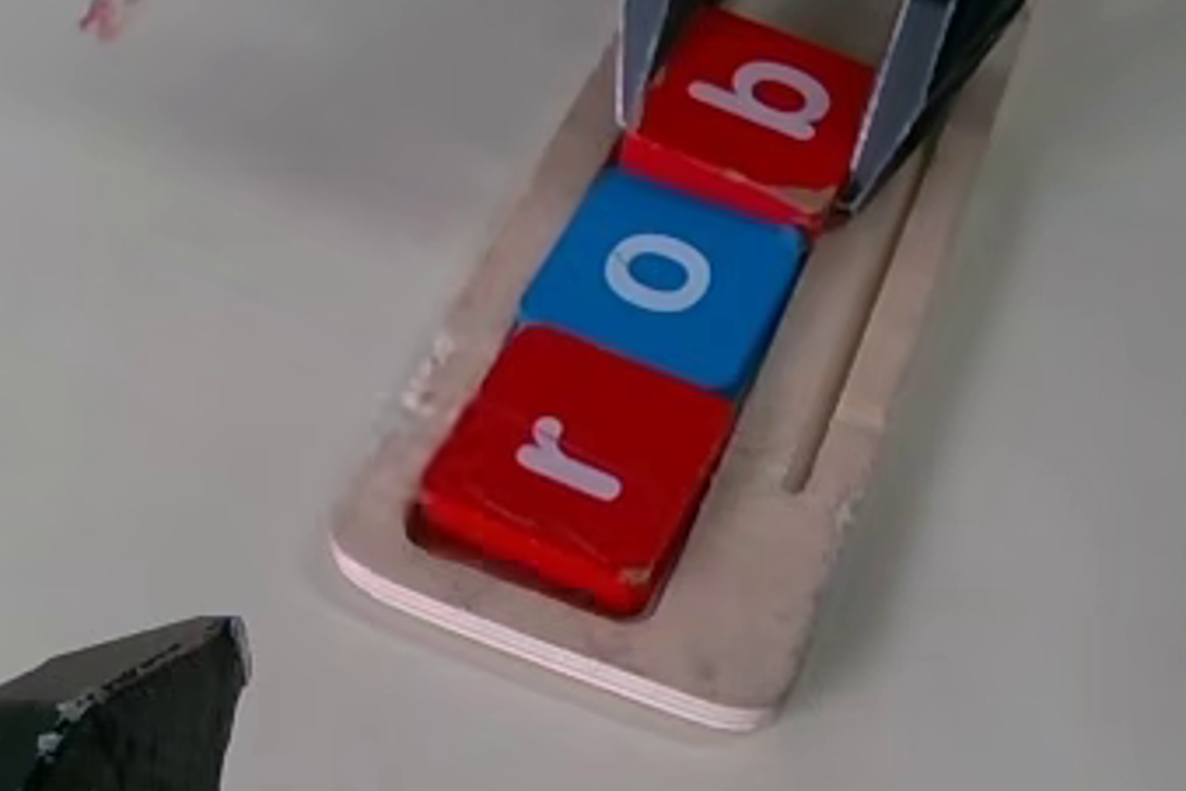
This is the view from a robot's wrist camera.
### How far off is the blue block at pixel [659, 278] from whoever took this picture?
18.5 cm.

### I'm about to grab the red block at pixel [575, 463]. How wide is it?
3.1 cm.

### Quick check: width of the blue block at pixel [659, 278]?
3.1 cm.

